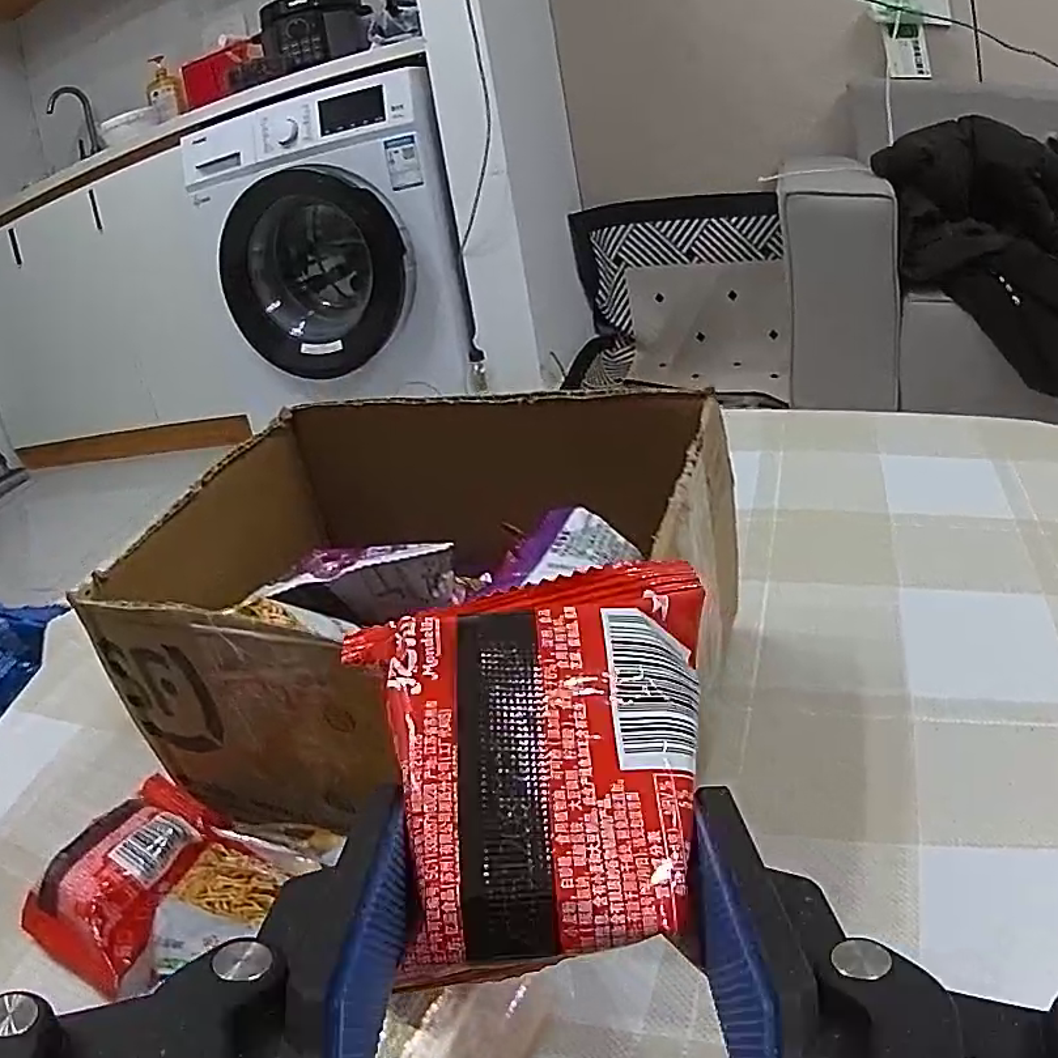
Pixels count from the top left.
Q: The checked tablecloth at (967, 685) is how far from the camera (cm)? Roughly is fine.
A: 31 cm
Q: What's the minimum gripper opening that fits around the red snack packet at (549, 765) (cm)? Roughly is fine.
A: 4 cm
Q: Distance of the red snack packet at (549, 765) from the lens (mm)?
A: 113 mm
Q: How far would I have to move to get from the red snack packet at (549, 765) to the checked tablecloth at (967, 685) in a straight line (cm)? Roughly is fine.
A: 26 cm
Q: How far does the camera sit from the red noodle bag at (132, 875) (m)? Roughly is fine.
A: 0.25 m
